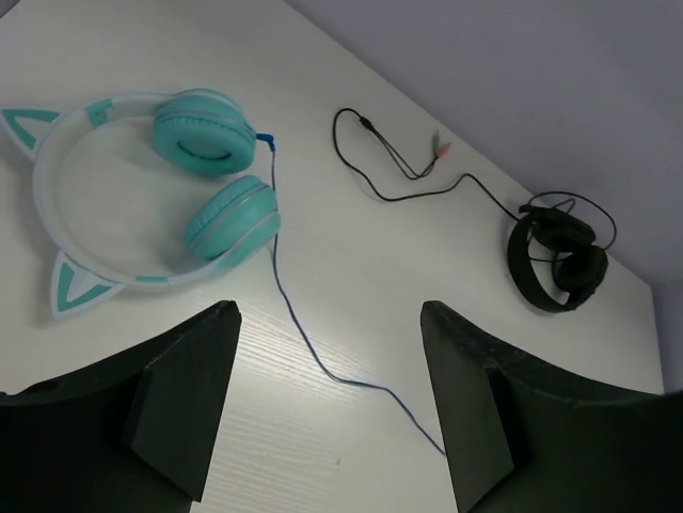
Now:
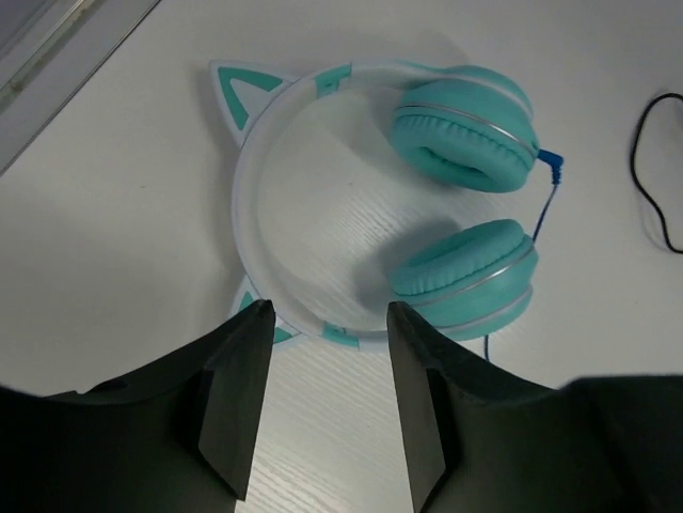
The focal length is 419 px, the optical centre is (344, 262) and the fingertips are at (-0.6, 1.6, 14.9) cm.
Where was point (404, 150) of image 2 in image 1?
[167, 151]
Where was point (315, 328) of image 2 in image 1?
[129, 277]
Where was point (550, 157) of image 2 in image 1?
[264, 136]
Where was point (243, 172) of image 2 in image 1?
[41, 177]
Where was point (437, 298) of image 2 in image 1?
[211, 228]
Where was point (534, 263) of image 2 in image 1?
[271, 195]
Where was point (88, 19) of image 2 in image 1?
out of view
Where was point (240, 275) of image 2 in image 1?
[54, 253]
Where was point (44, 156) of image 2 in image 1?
out of view
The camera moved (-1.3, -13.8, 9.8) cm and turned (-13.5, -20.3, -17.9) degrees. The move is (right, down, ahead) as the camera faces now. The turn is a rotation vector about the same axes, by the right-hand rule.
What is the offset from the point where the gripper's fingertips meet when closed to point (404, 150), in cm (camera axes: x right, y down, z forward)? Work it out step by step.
Same point in image 1: (167, 151)
Lens distortion: small
With the camera's turn undone = (167, 151) rotated by (13.5, 20.3, 17.9) degrees = (373, 19)
Parallax in y = 19 - 150 = -131 px
Pixels from centre = 19 - 262 = -243 px
Depth = (focal length * move down - pixels from centre * move ahead) / parallax = (419 * (-13.8) - (-243) * 9.8) / (-131) = (-5782.2 - (-2381.4)) / (-131) = -3400.8 / (-131) = 26.0 cm
Right of the camera = (x - centre x) * depth / focal length = (404 - 344) * 26.0 / 419 = 3.7 cm
Down from the camera = (y - centre y) * depth / focal length = (150 - 262) * 26.0 / 419 = -6.9 cm
From the fingertips = (right, down, depth) - fingertips = (3.7, -6.9, 26.0) - (-0.6, 1.6, 14.9) = (4.3, -8.5, 11.1) cm
Between the fingers? no
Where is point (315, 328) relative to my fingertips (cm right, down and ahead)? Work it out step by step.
Same point in image 1: (129, 277)
Lens distortion: small
With the camera's turn undone = (129, 277) rotated by (13.5, 20.3, 17.9) degrees = (308, 141)
Parallax in y = 141 - 328 = -187 px
Pixels from centre = 141 - 262 = -121 px
Depth = (focal length * move down - pixels from centre * move ahead) / parallax = (419 * (-13.8) - (-121) * 9.8) / (-187) = (-5782.2 - (-1185.8)) / (-187) = -4596.4 / (-187) = 24.6 cm
Right of the camera = (x - centre x) * depth / focal length = (315 - 344) * 24.6 / 419 = -1.7 cm
Down from the camera = (y - centre y) * depth / focal length = (328 - 262) * 24.6 / 419 = 3.9 cm
From the fingertips = (right, down, depth) - fingertips = (-1.7, 3.9, 24.6) - (-0.6, 1.6, 14.9) = (-1.1, 2.3, 9.7) cm
Between the fingers? no
